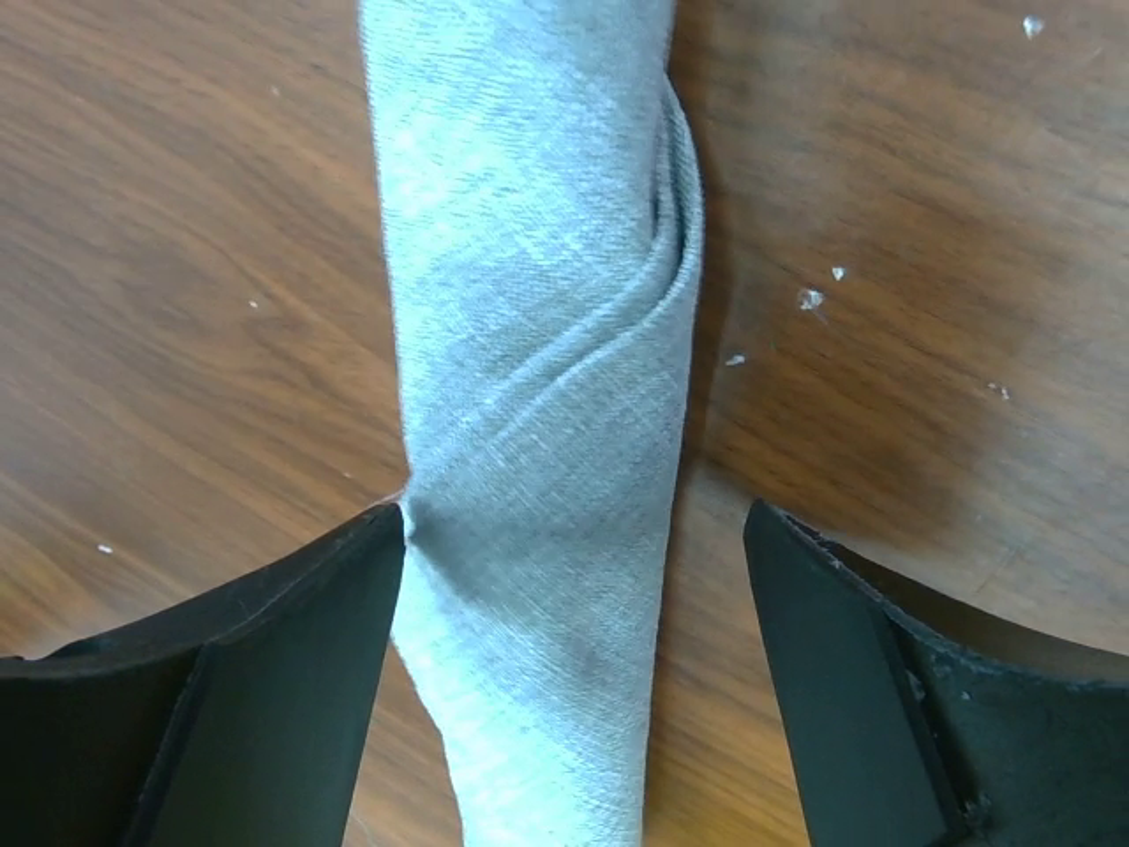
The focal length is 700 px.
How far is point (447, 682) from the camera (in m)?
0.17
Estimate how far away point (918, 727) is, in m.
0.07
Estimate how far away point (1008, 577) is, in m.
0.14
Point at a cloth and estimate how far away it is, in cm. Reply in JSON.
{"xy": [538, 168], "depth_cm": 11.6}
